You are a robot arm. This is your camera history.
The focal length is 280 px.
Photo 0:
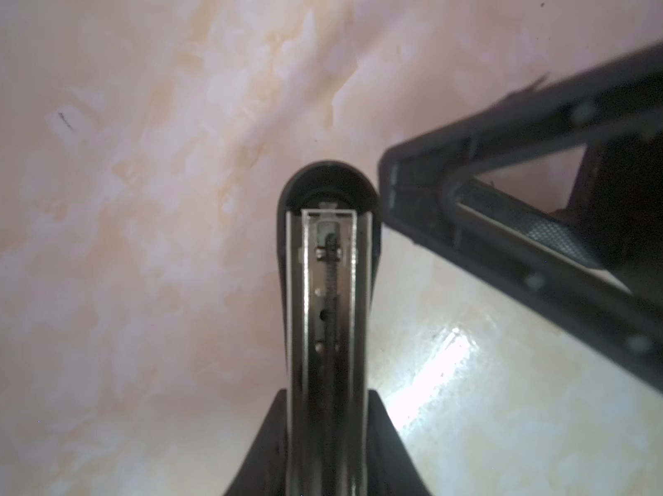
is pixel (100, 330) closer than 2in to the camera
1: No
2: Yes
1
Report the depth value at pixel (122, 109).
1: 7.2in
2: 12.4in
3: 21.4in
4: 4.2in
4
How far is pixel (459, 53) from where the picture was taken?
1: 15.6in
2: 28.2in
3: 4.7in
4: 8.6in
3
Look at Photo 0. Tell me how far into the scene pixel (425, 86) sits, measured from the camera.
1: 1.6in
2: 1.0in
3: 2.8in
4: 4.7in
4
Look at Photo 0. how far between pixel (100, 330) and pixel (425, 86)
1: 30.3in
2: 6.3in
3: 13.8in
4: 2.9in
2
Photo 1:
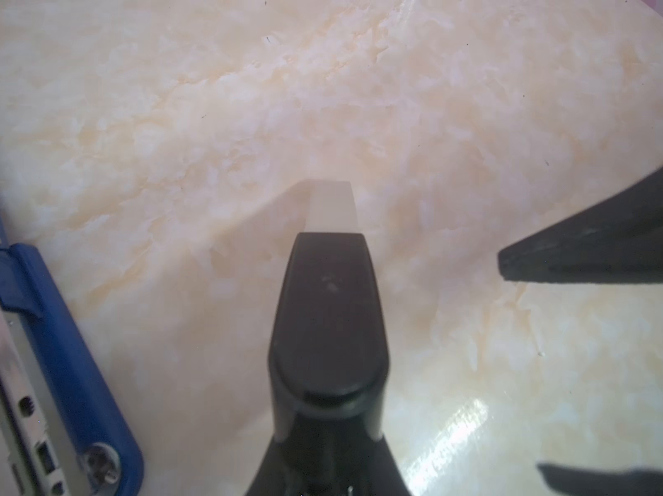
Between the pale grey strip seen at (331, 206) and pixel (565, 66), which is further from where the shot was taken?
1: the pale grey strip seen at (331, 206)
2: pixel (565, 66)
2
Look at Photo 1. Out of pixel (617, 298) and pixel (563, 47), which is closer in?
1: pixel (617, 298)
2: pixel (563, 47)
1
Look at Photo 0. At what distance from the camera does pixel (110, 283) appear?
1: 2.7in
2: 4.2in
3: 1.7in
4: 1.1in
2
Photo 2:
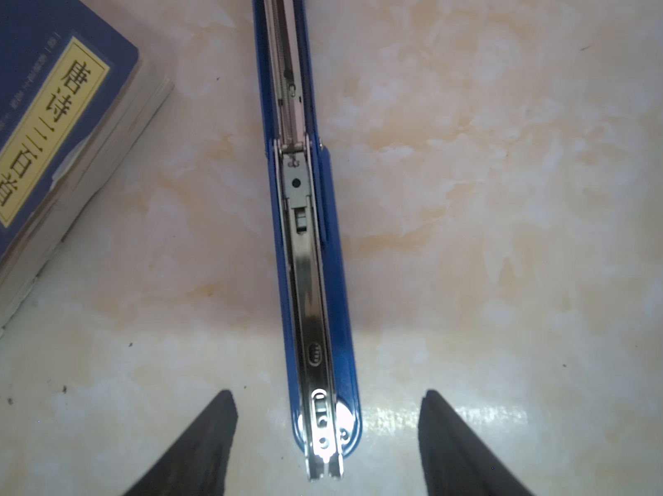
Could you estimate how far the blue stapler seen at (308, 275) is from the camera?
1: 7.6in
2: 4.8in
2
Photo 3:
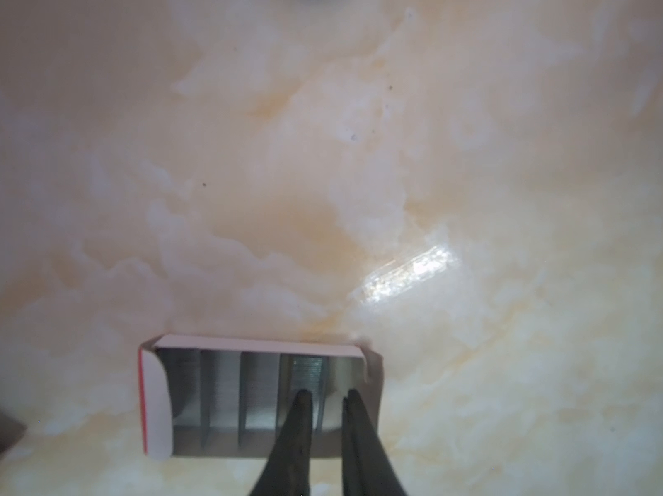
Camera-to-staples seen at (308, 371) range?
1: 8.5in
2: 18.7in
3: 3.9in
3
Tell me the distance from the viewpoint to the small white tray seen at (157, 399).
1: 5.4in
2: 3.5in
2
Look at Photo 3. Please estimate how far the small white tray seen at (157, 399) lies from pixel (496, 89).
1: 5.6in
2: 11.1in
1
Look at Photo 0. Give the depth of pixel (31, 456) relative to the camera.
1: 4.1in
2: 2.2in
1
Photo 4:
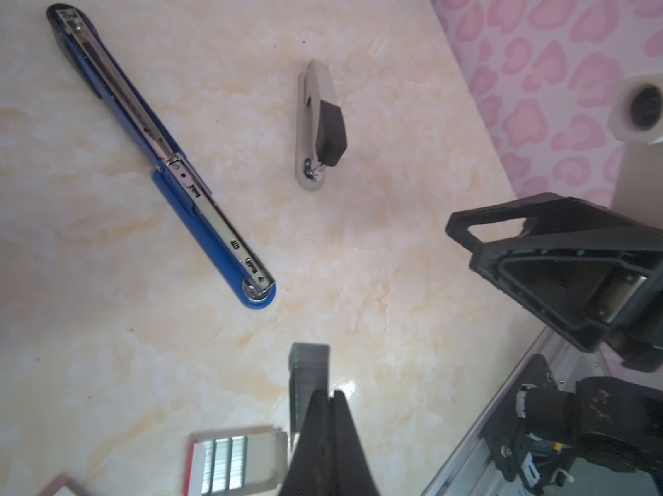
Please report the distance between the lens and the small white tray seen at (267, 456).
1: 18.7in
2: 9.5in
2
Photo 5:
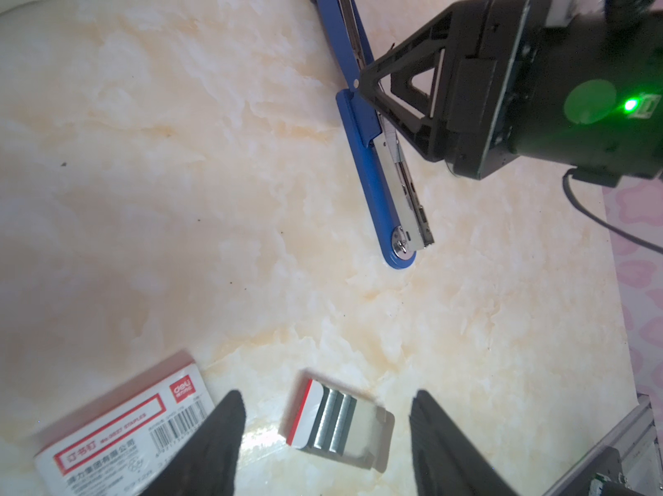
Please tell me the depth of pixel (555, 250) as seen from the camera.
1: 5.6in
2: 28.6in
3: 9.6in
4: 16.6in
4
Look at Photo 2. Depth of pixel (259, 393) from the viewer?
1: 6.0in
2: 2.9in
1
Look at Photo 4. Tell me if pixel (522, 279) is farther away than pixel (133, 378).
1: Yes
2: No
2
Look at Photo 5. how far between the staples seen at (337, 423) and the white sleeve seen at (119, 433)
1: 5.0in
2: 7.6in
1
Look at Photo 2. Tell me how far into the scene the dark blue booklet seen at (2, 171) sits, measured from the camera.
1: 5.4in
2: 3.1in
1
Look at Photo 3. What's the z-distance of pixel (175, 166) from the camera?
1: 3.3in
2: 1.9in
1
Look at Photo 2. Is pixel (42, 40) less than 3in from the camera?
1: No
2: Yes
1
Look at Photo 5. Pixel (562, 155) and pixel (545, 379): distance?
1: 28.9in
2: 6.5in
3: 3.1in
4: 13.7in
4
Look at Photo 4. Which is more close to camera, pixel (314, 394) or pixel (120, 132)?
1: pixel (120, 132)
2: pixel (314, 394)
2
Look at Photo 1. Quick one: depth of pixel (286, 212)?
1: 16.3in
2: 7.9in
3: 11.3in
2
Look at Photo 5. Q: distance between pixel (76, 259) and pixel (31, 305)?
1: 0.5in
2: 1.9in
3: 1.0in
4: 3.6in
3
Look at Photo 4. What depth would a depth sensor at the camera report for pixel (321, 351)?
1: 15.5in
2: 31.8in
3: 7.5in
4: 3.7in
4
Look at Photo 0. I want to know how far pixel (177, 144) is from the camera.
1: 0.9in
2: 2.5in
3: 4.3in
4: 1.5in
3
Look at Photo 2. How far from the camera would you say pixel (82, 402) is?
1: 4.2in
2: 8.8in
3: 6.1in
3
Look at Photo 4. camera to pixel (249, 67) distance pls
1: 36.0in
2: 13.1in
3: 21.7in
2
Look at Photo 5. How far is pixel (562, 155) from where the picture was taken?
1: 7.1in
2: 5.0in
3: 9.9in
2
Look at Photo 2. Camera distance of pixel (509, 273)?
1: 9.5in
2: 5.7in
2
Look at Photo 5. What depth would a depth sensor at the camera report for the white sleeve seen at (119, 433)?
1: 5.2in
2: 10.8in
1
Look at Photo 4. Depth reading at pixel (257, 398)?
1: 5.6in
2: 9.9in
2
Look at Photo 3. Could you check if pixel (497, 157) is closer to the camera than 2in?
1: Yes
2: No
2
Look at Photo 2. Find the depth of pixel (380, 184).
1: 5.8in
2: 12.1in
1
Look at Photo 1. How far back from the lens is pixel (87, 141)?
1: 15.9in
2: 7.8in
2
